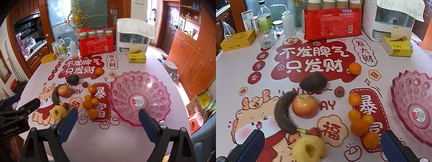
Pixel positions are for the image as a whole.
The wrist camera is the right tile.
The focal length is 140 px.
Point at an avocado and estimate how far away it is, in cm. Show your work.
Location: (313, 82)
Edges: (304, 77), (325, 88)
Span in pixels = √((325 − 304)² + (88 − 77)²) = 24 px
Actual span ≈ 6.8 cm
Depth = focal length × actual span ÷ span in pixels = 140 × 6.8 ÷ 24 = 39.7 cm
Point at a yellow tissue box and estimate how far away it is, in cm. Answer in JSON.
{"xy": [397, 46], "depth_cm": 53.3}
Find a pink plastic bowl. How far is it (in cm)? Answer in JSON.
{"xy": [424, 110], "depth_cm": 37.6}
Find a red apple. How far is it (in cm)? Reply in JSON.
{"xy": [304, 106], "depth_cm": 33.6}
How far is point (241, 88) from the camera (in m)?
0.434
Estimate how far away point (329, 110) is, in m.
0.387
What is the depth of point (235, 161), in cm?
6.6
